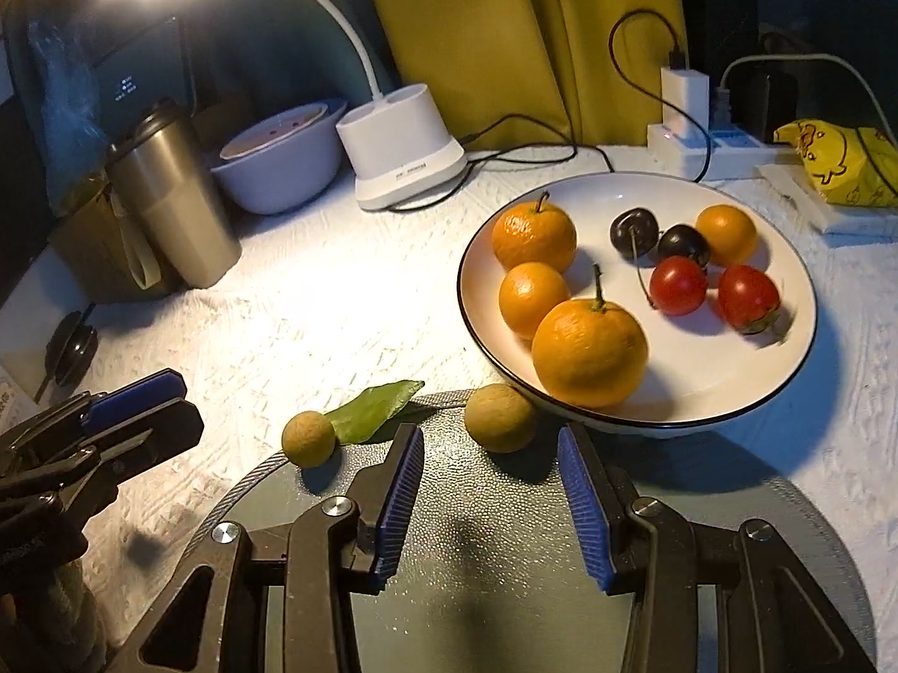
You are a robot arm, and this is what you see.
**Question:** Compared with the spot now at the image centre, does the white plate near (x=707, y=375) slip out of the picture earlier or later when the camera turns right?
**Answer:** Later.

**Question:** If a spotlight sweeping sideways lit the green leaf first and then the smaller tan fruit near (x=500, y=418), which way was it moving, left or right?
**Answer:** Right.

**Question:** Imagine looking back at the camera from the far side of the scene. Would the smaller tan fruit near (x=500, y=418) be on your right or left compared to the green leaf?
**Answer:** Left.

